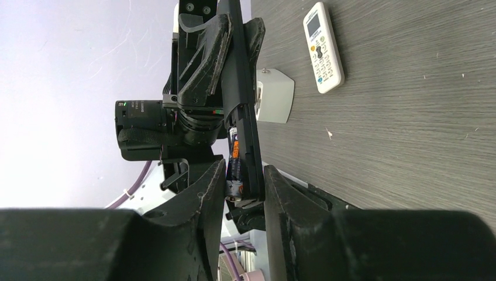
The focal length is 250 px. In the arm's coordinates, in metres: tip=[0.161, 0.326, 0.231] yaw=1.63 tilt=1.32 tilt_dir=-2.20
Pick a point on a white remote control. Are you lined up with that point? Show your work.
White remote control: at (323, 48)
Going straight down, the gripper lands at: (482, 145)
Offset right in the picture ~ -0.198 m
Offset up in the picture ~ 0.104 m
Picture right, in the arm's axes = (cos(yaw), sin(yaw)) = (cos(1.63), sin(1.63)) = (-0.059, 0.998)
Picture up, in the arm's axes = (-sin(yaw), cos(yaw)) = (-0.998, -0.059)
Move = offset right * picture right + offset up * picture up = -0.198 * (-0.059, 0.998) + 0.104 * (-0.998, -0.059) = (-0.092, -0.204) m
New position = tip + move = (0.161, 0.326) + (-0.092, -0.204) = (0.069, 0.122) m
Distance to move = sqrt((-0.092)**2 + (-0.204)**2) = 0.224 m
Lined up (within 0.02 m)? 0.224 >= 0.02, so no
